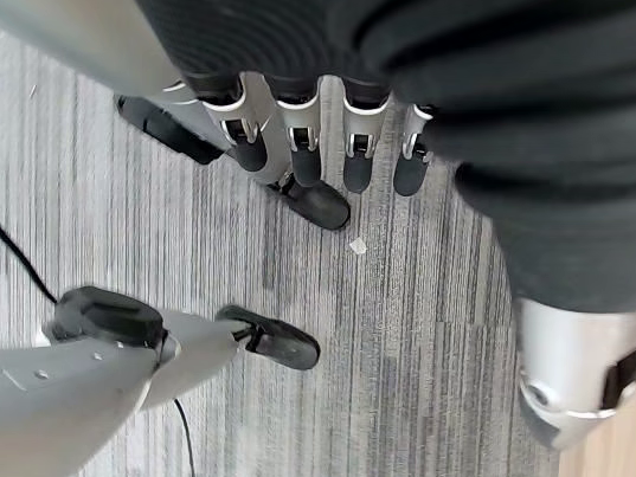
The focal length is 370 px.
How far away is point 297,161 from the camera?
0.648 feet

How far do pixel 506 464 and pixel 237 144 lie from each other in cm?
62.9

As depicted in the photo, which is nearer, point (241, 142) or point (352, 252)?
point (241, 142)

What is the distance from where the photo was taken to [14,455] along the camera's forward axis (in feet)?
0.558

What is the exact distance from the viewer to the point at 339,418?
0.586 meters

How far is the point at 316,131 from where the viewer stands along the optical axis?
0.553 feet

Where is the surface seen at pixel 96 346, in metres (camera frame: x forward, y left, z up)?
(0.268, 0.160, -0.078)

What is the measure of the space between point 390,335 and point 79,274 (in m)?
0.555

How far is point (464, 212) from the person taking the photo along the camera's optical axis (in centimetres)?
56.8

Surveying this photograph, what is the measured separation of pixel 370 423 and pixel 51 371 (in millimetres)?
489

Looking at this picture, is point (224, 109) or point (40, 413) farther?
point (40, 413)

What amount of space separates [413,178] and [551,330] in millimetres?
182

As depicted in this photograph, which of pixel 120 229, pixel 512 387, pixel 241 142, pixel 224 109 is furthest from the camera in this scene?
pixel 120 229

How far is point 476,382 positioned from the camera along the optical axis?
55.3 cm

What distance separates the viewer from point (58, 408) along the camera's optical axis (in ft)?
0.647

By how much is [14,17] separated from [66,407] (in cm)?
20.1

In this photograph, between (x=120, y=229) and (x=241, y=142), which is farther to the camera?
(x=120, y=229)

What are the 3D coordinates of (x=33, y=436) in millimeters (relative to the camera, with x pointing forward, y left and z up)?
(181, 142, -99)

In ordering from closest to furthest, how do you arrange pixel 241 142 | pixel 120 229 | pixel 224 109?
pixel 224 109 < pixel 241 142 < pixel 120 229

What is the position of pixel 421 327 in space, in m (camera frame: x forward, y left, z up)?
(0.572, -0.164, -0.141)

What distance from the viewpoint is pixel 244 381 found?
0.615m

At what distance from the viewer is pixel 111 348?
0.272m

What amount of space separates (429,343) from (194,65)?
0.564m
